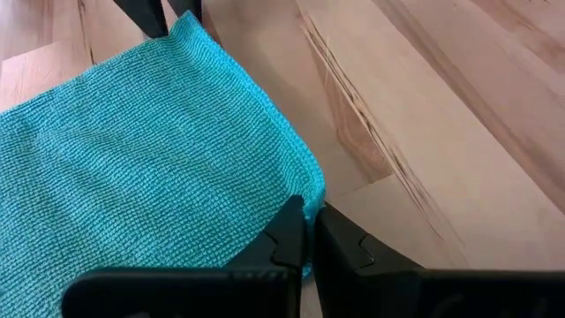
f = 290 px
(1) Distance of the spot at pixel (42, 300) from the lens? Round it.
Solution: around 4 inches
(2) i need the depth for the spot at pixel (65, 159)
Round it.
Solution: around 5 inches
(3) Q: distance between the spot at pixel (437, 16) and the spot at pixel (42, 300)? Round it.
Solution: around 9 inches
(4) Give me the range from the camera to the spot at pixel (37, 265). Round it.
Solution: around 5 inches
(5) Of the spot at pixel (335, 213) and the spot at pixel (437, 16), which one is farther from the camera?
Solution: the spot at pixel (437, 16)
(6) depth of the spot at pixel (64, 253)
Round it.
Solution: around 5 inches
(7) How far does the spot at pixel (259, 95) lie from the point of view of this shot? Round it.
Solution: around 6 inches
